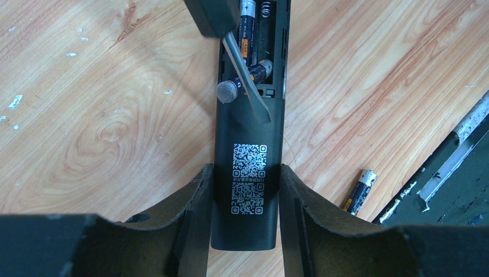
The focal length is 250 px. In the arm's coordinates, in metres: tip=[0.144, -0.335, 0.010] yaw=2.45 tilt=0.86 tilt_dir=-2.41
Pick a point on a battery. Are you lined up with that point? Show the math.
Battery: at (367, 179)
Spot straight below the gripper: (246, 170)
Offset right in the image ≈ 0.082 m
Offset up in the image ≈ -0.008 m
Image right, in the arm's axes = (cos(yaw), sin(yaw)) = (cos(2.45), sin(2.45)) = (-0.770, 0.638)
Image up, in the arm's axes = (-sin(yaw), cos(yaw)) = (-0.638, -0.770)
Move = offset right × image right + offset up × image up = 0.082 × (-0.770, 0.638) + (-0.008) × (-0.638, -0.770) = (-0.058, 0.058) m
Target = tip + move = (0.144, -0.335) + (-0.058, 0.058) = (0.086, -0.277) m
Length of the move = √((-0.058)² + 0.058²) = 0.082 m
Lined up (within 0.02 m)? 0.082 ≥ 0.02, so no
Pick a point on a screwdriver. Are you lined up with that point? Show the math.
Screwdriver: at (214, 14)
Spot straight below the gripper: (246, 170)
Offset right in the image ≈ -0.021 m
Offset up in the image ≈ 0.066 m
Image right, in the arm's axes = (cos(yaw), sin(yaw)) = (cos(2.45), sin(2.45)) = (-0.770, 0.638)
Image up, in the arm's axes = (-sin(yaw), cos(yaw)) = (-0.638, -0.770)
Move = offset right × image right + offset up × image up = -0.021 × (-0.770, 0.638) + 0.066 × (-0.638, -0.770) = (-0.026, -0.064) m
Target = tip + move = (0.144, -0.335) + (-0.026, -0.064) = (0.118, -0.399) m
Length of the move = √((-0.026)² + (-0.064)²) = 0.069 m
Lined up (within 0.02 m)? 0.069 ≥ 0.02, so no
